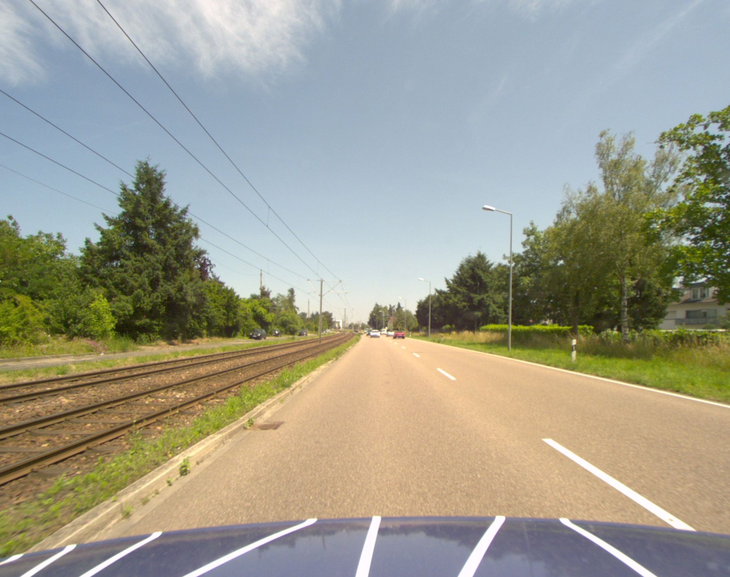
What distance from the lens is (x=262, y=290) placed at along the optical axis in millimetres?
63972

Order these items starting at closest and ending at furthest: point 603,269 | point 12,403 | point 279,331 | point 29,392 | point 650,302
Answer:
1. point 12,403
2. point 29,392
3. point 603,269
4. point 650,302
5. point 279,331

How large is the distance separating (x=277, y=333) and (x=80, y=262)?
122 ft

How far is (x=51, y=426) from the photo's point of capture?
5.80m

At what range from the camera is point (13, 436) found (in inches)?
206

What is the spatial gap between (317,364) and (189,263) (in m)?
23.2

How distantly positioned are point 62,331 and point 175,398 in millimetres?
17928

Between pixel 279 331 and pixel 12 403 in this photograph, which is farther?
pixel 279 331

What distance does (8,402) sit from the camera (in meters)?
8.23

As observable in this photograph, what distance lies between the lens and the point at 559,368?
43.8 feet

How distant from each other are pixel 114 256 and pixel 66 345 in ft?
34.9

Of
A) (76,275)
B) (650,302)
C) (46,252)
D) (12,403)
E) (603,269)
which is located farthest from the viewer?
(650,302)

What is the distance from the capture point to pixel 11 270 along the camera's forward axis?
94.5ft

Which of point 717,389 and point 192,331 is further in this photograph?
point 192,331

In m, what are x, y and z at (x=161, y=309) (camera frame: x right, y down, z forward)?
(-16.22, 1.84, 29.81)

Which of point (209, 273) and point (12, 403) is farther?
point (209, 273)

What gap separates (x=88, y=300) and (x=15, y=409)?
1938cm

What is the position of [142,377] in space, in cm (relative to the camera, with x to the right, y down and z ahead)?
(-756, 307, 1243)

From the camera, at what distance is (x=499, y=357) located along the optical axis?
62.5 ft

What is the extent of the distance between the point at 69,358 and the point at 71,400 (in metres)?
14.3

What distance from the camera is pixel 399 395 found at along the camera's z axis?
29.4 ft

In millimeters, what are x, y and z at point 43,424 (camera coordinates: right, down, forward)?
(-5516, 2355, 6245)

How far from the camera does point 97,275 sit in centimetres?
2899
